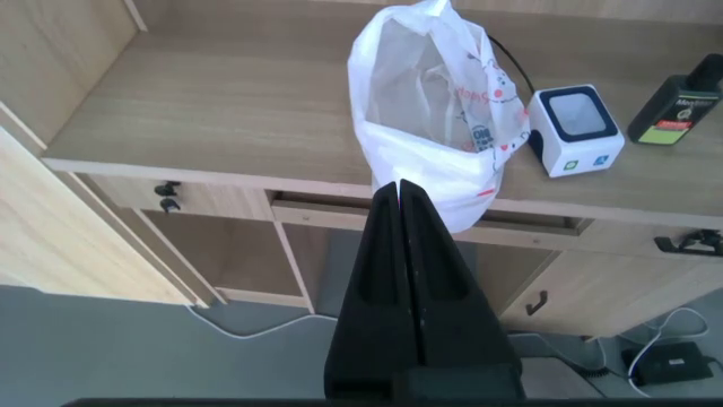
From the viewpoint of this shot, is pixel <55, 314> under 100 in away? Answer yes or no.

yes

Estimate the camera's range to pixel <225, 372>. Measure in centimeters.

92.9

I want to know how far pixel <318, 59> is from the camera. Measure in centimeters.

60.8

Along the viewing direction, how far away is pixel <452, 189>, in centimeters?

39.9

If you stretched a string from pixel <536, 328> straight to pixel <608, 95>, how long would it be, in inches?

22.2

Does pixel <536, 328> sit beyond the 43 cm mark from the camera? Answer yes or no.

yes

